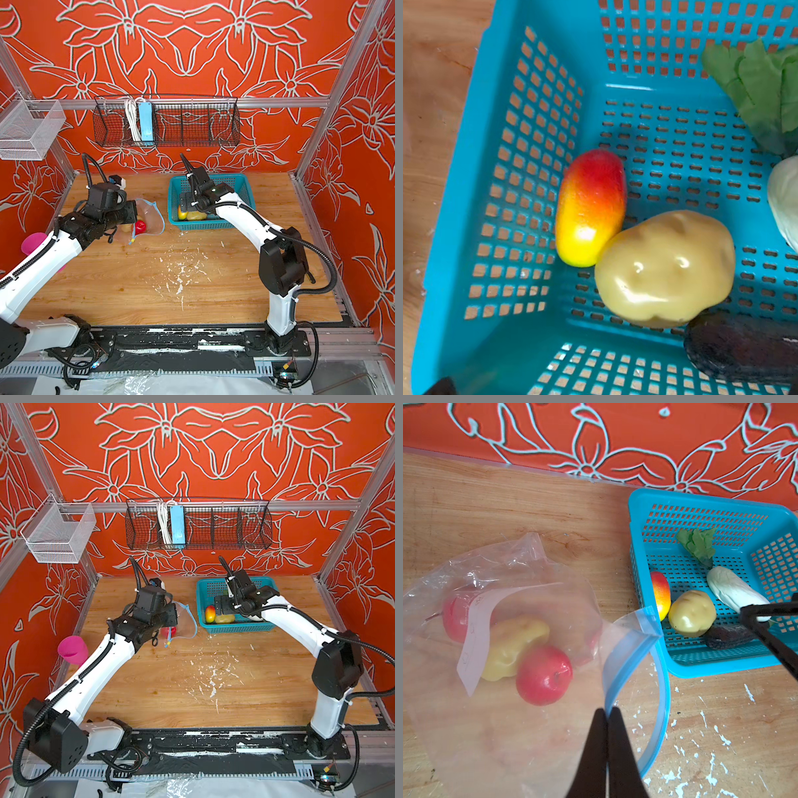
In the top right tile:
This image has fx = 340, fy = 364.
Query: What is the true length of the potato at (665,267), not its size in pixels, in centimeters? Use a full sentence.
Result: Judging from the image, the potato at (665,267) is about 9.1cm long.
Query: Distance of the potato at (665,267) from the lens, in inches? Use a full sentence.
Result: In this image, the depth of the potato at (665,267) is roughly 8.2in.
